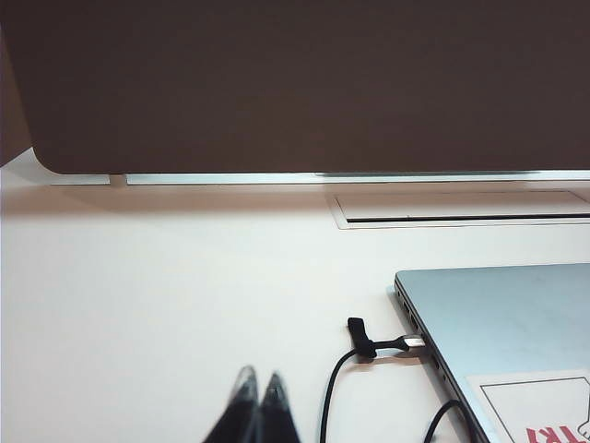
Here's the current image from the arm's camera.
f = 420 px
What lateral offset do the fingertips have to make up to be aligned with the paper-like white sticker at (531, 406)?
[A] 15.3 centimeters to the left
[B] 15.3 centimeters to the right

[B]

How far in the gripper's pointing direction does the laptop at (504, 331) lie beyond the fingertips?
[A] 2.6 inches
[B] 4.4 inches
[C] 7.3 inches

[C]

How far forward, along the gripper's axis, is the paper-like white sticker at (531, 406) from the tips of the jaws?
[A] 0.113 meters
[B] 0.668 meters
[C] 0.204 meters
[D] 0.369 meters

[A]

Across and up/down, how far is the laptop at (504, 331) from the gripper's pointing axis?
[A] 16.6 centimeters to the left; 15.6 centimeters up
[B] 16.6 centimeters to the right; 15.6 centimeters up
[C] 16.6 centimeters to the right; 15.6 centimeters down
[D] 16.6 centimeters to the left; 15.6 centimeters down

[C]

